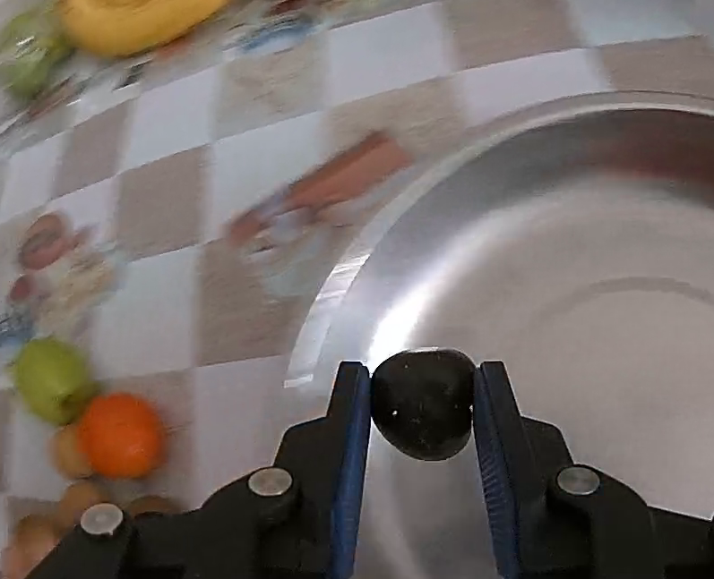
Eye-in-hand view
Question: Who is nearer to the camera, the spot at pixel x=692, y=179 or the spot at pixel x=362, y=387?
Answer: I'd say the spot at pixel x=362, y=387.

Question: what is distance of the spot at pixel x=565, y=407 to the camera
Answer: 174 millimetres from the camera.

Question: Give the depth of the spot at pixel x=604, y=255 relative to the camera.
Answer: Roughly 187 millimetres from the viewpoint.

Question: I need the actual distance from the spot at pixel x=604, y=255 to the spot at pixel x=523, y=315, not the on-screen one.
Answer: Approximately 38 millimetres.

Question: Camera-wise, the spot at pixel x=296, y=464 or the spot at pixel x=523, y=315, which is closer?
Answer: That's the spot at pixel x=296, y=464.

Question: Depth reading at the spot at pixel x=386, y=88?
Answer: Somewhere near 254 millimetres.

